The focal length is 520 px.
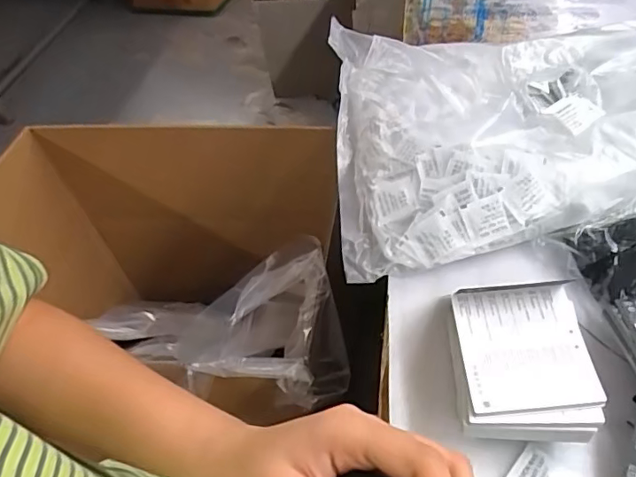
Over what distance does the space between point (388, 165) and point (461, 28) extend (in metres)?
0.48

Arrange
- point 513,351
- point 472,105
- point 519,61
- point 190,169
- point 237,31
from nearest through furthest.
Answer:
point 513,351 → point 472,105 → point 519,61 → point 190,169 → point 237,31

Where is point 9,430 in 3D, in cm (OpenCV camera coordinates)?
(-13.2, 8.3, 24.3)

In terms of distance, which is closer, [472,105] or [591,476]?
[591,476]

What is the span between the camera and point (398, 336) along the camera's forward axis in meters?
0.46

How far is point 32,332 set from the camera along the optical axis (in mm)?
335

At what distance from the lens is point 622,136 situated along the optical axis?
1.678ft

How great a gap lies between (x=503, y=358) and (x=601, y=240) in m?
0.18

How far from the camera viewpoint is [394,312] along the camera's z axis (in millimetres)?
473

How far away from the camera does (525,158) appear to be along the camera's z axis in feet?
1.57

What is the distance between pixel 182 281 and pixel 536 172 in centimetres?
99.7

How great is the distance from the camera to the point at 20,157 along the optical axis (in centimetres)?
112.0

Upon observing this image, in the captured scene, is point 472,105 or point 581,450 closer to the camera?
point 581,450

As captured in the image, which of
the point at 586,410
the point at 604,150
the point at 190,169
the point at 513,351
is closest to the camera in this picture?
the point at 586,410

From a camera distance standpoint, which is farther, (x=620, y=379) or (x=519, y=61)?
(x=519, y=61)

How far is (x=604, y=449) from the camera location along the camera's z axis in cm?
35.4

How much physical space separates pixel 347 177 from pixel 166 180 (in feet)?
2.16

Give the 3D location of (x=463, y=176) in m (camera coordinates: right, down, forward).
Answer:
(0.139, -0.058, 0.480)

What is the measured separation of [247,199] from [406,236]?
0.68m

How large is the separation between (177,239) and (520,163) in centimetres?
90.9

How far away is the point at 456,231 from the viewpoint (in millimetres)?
475

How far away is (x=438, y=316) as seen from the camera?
0.45 meters

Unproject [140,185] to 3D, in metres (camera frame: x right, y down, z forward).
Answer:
(-0.362, -0.108, 1.150)
